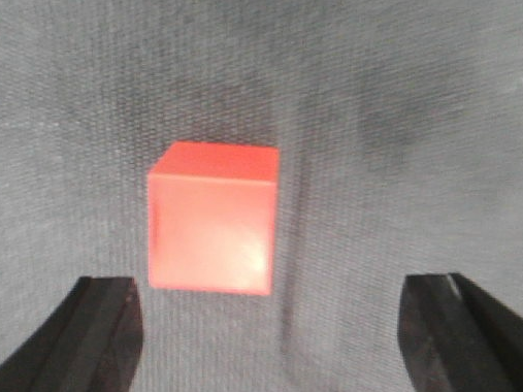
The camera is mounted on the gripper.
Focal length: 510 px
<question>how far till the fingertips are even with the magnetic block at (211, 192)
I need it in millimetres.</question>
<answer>16 millimetres</answer>
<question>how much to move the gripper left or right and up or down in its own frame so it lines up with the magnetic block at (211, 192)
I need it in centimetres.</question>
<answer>Left by 1.3 centimetres, up by 2.0 centimetres</answer>
